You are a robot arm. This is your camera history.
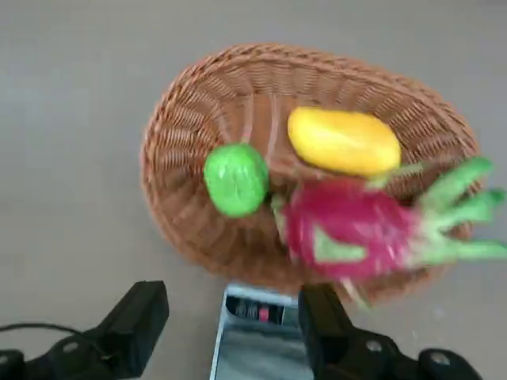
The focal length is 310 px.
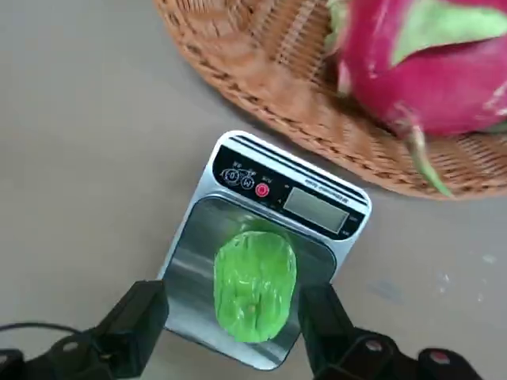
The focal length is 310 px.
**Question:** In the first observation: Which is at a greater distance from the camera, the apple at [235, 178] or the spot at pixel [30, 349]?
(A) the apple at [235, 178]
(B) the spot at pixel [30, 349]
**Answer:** B

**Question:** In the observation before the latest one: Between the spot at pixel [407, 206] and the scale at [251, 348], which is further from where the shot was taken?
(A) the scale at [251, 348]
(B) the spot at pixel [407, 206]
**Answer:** A

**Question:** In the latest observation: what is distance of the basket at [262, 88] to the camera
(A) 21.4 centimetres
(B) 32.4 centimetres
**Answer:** A

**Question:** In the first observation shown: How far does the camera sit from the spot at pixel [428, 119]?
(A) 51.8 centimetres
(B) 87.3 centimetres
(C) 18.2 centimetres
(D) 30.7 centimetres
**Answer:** D

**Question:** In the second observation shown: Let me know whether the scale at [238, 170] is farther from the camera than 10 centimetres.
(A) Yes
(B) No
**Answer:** A

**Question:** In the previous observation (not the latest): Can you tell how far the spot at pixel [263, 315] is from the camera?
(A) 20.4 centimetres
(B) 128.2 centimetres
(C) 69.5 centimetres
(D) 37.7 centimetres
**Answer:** D

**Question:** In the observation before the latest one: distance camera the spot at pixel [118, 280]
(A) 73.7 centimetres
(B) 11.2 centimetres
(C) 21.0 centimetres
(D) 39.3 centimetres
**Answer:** D

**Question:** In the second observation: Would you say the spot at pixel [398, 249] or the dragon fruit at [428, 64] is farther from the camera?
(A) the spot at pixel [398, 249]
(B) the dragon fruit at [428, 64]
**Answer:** A

